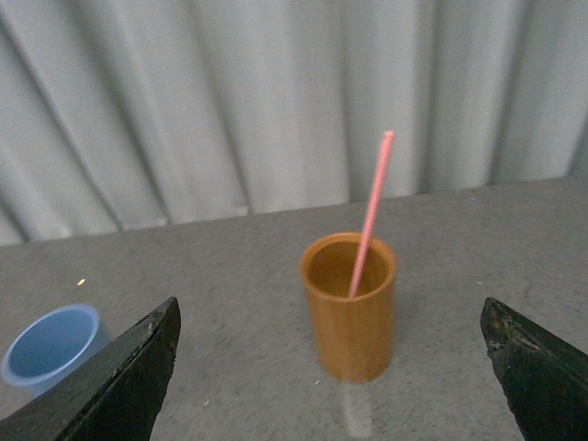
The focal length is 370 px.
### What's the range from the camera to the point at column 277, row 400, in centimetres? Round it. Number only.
36

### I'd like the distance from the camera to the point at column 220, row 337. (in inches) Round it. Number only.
17

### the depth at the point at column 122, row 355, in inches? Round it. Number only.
3

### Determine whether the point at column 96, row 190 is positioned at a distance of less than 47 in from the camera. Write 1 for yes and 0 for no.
1

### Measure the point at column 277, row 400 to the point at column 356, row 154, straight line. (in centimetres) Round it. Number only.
39

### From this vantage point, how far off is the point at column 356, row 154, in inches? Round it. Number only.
23

